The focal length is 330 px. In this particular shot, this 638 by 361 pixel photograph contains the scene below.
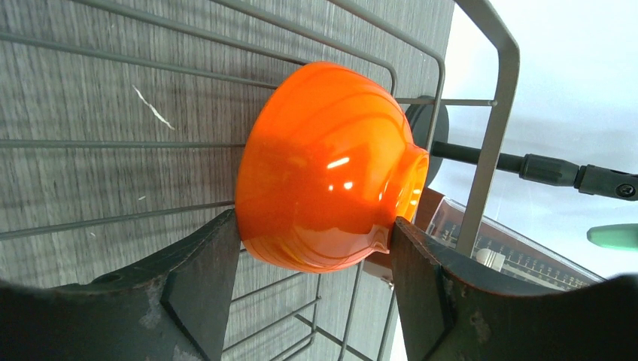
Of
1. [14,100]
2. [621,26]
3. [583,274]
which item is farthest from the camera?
[621,26]

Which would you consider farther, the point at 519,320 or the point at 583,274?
the point at 583,274

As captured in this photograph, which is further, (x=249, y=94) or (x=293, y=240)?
(x=249, y=94)

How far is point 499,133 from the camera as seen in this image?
0.569ft

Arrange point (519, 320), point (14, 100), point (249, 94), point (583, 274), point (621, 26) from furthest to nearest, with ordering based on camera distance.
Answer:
1. point (621, 26)
2. point (583, 274)
3. point (249, 94)
4. point (14, 100)
5. point (519, 320)

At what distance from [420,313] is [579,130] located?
34.0 centimetres

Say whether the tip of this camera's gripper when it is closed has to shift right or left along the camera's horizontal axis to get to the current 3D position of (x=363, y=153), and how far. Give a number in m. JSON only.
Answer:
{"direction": "right", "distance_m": 0.020}

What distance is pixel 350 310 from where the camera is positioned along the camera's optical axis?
326 mm

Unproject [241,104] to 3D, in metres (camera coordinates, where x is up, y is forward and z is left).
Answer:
(0.043, 0.182, 0.045)

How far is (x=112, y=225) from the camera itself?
14.7 centimetres

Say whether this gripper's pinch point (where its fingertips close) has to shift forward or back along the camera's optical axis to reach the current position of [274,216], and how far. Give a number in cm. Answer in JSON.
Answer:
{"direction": "back", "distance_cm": 2.1}

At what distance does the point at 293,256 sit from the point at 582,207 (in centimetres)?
34.9

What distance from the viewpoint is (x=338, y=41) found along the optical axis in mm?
221

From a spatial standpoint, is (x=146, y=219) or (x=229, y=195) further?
(x=229, y=195)

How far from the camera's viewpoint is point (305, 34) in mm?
199

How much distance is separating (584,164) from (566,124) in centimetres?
4.5

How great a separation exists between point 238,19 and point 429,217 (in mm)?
210

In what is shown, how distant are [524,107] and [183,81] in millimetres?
353

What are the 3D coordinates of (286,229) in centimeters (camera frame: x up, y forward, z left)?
(-1.9, 13.0, 1.4)

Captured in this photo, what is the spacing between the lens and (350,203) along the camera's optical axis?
0.130m

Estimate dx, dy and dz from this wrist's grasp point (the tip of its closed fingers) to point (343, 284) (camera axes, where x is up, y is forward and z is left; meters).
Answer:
(-0.086, 0.176, -0.026)

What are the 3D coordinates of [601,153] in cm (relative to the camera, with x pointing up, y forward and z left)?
(2.8, 32.0, -27.9)

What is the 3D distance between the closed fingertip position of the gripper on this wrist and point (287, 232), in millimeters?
22

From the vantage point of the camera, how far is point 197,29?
0.497ft

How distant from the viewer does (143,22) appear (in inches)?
5.33

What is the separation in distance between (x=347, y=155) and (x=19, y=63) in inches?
4.69

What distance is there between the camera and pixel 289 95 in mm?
130
